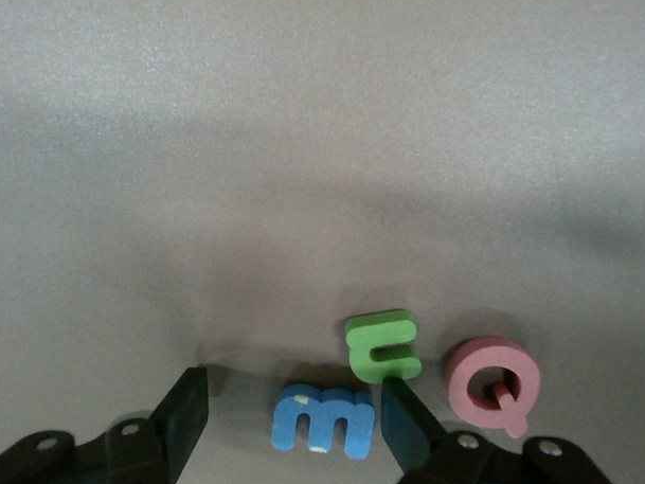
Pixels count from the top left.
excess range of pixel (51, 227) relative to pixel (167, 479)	5.7 cm.
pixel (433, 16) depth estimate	12.5 cm.
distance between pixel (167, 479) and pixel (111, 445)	2.9 cm.
